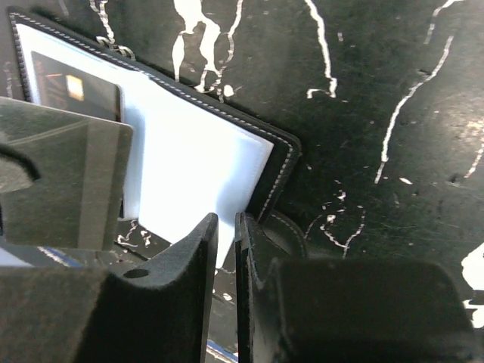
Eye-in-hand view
What sign is the dark credit card at (68, 88)'s horizontal offset from centre if leftward counts as positive, positive or negative?
positive
Moving the dark credit card at (68, 88) away from the photo's centre by pulling: which side is the puller on, right or left?
left
